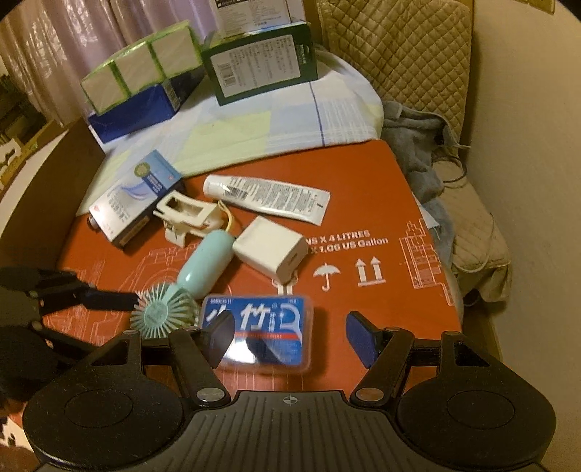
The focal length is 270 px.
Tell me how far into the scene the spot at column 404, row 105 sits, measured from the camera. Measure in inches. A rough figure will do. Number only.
24

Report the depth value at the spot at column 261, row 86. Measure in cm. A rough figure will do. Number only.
45

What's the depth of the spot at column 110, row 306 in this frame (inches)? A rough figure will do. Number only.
8

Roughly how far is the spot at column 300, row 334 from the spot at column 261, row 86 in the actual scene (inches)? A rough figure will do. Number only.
18

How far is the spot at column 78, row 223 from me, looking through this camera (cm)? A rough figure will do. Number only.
37

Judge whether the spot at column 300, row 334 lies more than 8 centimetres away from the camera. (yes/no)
Yes.

